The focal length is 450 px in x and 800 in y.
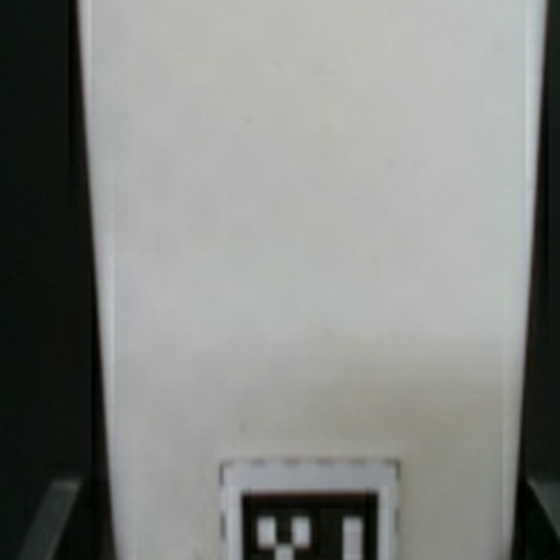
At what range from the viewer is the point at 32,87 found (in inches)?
8.17

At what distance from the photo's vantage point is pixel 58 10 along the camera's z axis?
7.96 inches

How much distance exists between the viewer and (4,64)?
208mm

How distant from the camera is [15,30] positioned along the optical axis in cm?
20.5

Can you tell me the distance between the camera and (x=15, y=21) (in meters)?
0.205
